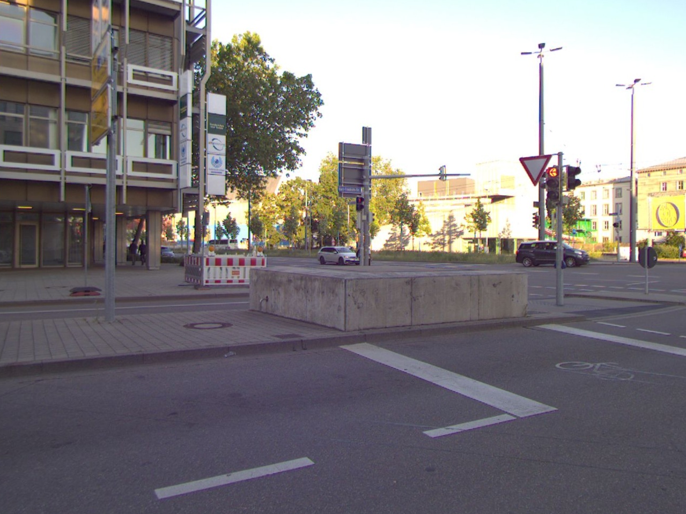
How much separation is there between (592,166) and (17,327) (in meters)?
42.6

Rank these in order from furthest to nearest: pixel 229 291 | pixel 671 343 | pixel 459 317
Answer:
1. pixel 229 291
2. pixel 459 317
3. pixel 671 343

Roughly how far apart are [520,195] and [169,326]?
78482 mm

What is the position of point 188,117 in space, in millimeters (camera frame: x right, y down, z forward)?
(-8324, -7179, 27847)

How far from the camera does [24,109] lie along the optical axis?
859 inches

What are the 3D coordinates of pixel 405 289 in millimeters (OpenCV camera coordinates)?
(964, 486, 8243)

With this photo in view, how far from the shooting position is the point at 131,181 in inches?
918

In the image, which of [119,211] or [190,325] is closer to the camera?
[190,325]

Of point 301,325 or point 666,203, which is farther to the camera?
point 666,203

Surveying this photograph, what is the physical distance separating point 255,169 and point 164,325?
3934 cm

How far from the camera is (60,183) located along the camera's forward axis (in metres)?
22.2

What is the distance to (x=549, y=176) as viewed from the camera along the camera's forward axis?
12.9m

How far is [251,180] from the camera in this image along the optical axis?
160ft

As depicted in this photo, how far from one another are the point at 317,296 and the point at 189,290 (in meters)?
8.39

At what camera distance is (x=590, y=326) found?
8969 mm

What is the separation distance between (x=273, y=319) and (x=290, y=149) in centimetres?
2692

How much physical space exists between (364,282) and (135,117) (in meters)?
21.1

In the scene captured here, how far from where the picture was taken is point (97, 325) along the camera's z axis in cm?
788

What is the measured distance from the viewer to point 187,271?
18.1m

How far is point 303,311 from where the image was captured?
340 inches

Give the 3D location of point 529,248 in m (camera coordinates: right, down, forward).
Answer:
(11.83, -0.51, 34.11)

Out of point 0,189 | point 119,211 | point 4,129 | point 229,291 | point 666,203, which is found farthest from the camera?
point 666,203

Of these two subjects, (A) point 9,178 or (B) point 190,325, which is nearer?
(B) point 190,325
